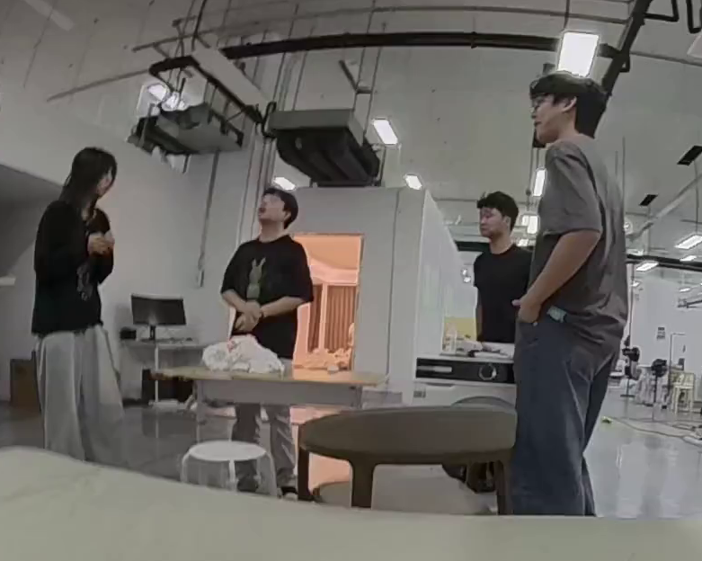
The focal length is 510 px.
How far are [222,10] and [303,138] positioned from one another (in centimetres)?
246.8

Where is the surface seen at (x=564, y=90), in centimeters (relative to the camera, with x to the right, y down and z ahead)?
(64.9, -65.1, 152.1)

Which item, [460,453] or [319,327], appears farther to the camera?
[319,327]

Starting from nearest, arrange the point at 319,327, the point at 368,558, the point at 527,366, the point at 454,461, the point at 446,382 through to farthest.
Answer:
the point at 368,558 → the point at 454,461 → the point at 527,366 → the point at 446,382 → the point at 319,327

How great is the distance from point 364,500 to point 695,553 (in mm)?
727

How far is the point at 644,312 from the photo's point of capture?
287.58 inches

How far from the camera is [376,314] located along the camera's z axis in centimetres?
718.6

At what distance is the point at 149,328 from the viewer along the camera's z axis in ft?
20.261

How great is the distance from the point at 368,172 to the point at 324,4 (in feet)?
7.948

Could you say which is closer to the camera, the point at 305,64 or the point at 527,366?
the point at 527,366

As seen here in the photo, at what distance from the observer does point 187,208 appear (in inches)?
286.68

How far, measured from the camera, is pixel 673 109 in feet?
22.991

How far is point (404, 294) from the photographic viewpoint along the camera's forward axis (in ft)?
23.306

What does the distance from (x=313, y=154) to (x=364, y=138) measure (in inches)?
29.53

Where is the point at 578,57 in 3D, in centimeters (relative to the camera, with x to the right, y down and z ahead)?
(176.1, -198.9, 385.1)

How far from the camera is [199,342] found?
6853 mm

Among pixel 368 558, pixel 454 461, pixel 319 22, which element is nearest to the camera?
pixel 368 558

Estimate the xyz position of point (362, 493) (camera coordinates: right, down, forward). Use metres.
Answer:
(0.010, 0.477, 1.104)

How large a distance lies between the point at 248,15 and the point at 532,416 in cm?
708.2

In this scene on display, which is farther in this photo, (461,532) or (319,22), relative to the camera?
(319,22)

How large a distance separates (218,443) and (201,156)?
6.091 meters

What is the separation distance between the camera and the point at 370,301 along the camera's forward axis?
7.233 m

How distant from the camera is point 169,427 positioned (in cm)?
488.1
